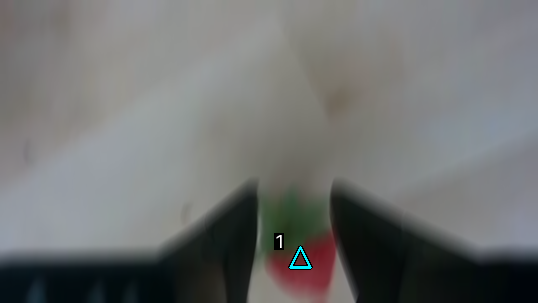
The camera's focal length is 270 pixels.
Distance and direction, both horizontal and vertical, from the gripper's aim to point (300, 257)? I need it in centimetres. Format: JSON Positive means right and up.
{"right_cm": 0.3, "up_cm": -3.0}
